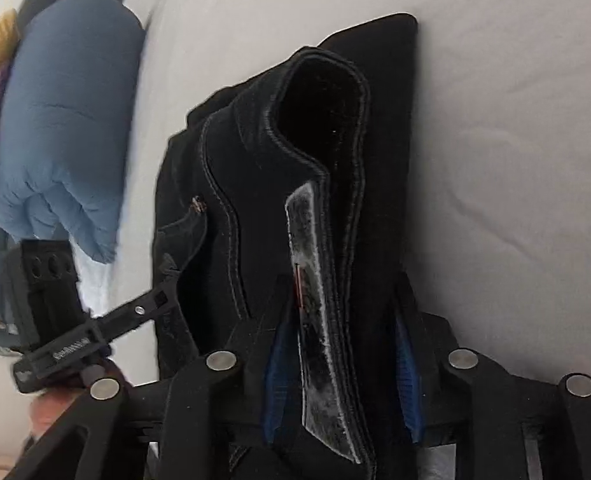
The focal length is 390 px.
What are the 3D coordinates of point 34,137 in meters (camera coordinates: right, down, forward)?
(-0.741, -0.255, 0.902)

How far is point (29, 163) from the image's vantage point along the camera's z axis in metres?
0.901

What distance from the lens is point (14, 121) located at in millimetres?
958

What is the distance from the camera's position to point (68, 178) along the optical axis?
3.062ft

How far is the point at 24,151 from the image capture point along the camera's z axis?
90.4 cm

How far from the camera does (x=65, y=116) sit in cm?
93.4

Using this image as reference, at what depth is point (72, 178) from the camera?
93.6 centimetres

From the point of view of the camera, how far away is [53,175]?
0.918 meters

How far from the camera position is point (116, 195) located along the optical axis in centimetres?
102.5

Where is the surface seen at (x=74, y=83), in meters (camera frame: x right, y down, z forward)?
(-0.665, -0.430, 0.966)

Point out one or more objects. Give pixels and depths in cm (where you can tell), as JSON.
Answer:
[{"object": "jeans", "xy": [383, 131]}, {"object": "rolled blue duvet", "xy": [65, 119], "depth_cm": 93.2}]
